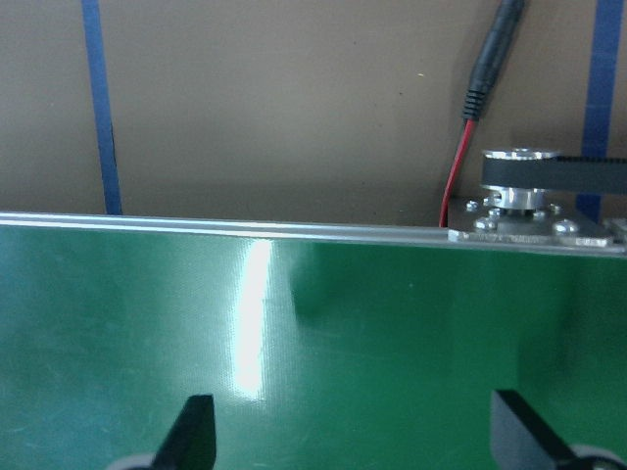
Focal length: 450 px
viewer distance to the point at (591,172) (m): 0.148
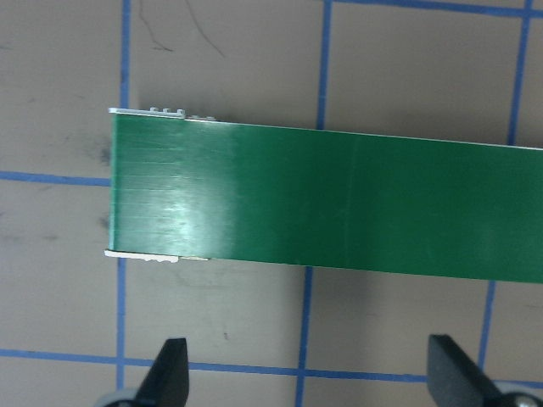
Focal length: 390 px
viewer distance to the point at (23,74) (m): 0.474
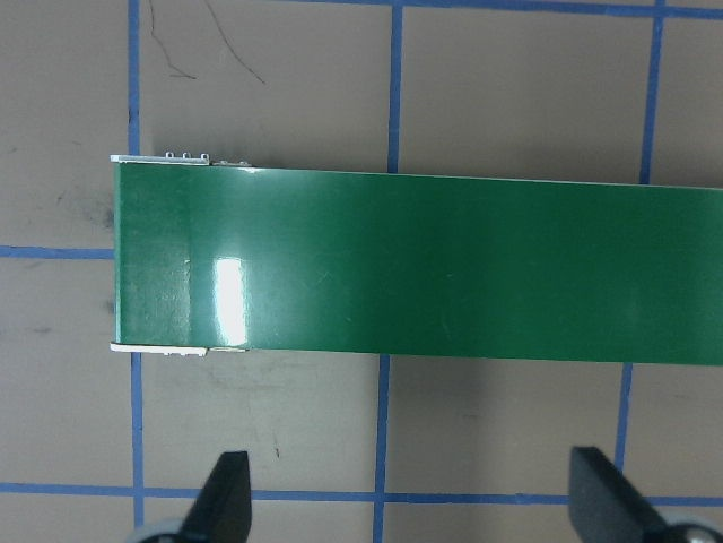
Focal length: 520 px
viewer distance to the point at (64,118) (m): 0.483
